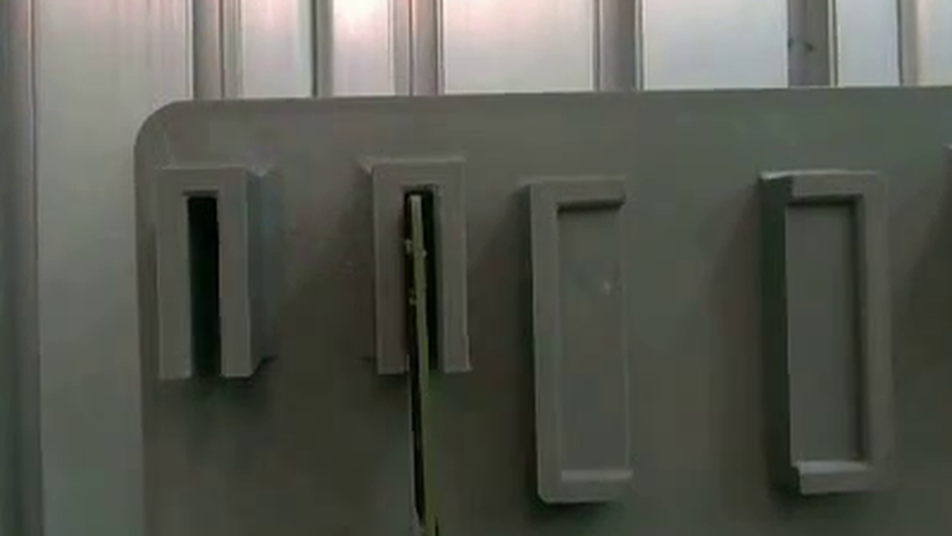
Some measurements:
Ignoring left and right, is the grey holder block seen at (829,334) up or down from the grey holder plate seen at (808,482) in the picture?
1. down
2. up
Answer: 2. up
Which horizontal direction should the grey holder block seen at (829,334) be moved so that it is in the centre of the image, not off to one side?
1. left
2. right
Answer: 1. left
